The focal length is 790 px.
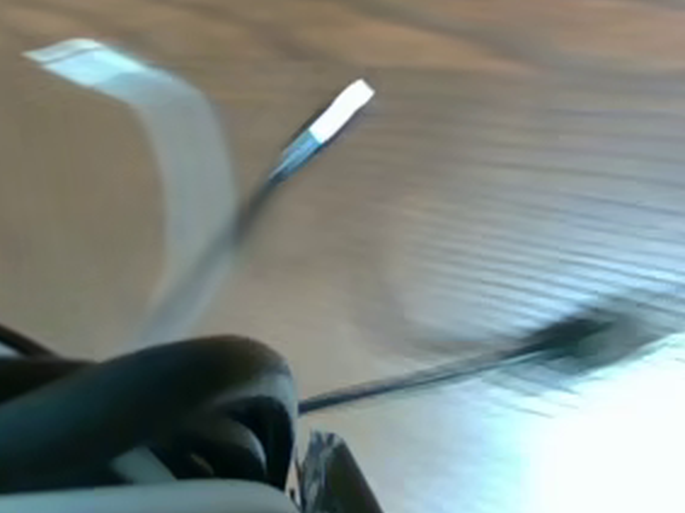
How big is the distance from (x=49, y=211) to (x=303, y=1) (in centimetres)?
19.6

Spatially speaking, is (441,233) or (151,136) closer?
(441,233)

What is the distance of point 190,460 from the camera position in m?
0.083

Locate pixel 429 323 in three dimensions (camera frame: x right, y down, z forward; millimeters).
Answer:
(27, 21, 259)

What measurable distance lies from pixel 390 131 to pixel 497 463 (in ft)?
0.356

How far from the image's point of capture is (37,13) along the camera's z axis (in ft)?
1.190

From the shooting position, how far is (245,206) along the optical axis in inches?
11.80

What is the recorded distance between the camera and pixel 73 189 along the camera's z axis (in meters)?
0.371

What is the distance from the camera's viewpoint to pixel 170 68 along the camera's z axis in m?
0.312

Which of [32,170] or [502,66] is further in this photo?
[32,170]

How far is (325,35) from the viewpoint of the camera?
262mm

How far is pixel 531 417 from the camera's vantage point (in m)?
0.243

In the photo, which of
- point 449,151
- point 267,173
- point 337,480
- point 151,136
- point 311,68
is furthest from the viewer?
point 151,136

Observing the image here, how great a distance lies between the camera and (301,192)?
282mm

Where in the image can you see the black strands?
(83,407)

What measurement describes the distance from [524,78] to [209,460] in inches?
6.61

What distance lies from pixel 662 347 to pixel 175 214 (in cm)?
19.3

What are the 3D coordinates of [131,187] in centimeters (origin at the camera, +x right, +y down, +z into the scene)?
(-9.5, -3.1, 34.3)
